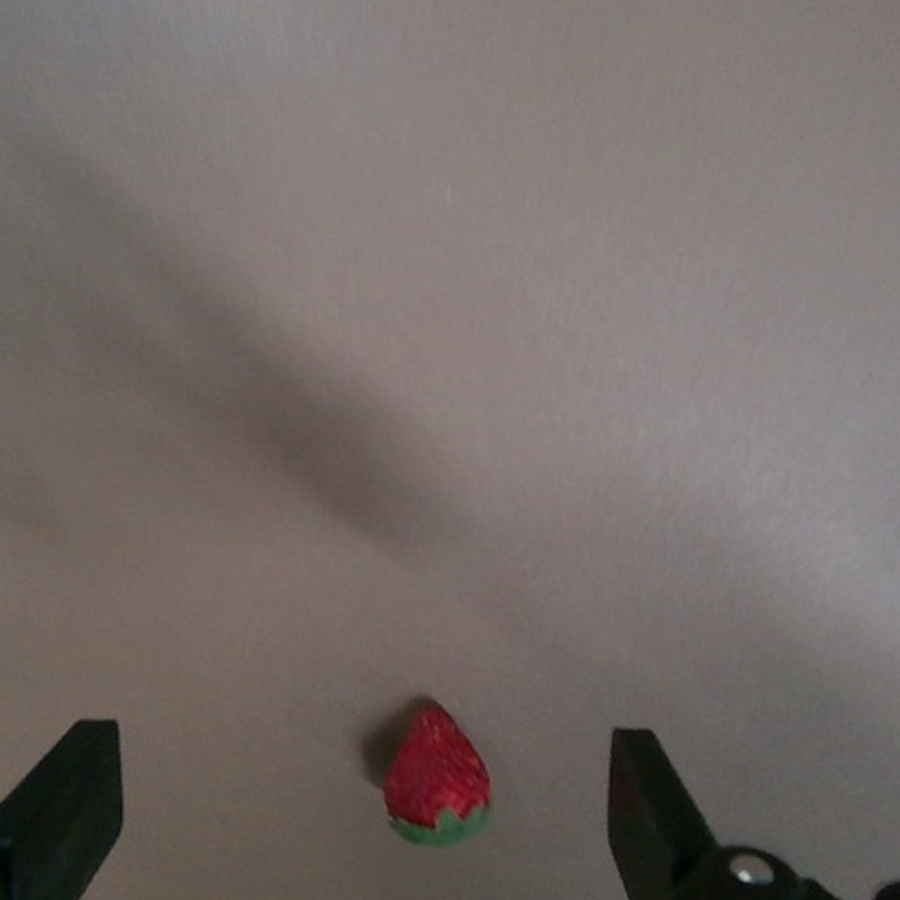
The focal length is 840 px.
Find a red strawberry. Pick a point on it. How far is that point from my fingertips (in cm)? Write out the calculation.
Where the fingertips would meet: pixel (366, 775), depth ≈ 16.4 cm
Red strawberry: pixel (439, 778), depth ≈ 23.1 cm
Ahead = object depth − fingertip depth = 23.1 − 16.4 = 6.7 cm
Right of the fingertips ≈ 1.6 cm
Down from the fingertips ≈ 2.6 cm
Distance = √(ahead² + right² + down²) = √(6.7² + 1.6² + 2.6²) = 7.4 cm
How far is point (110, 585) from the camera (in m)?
0.24
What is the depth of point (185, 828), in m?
0.26
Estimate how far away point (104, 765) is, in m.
0.14
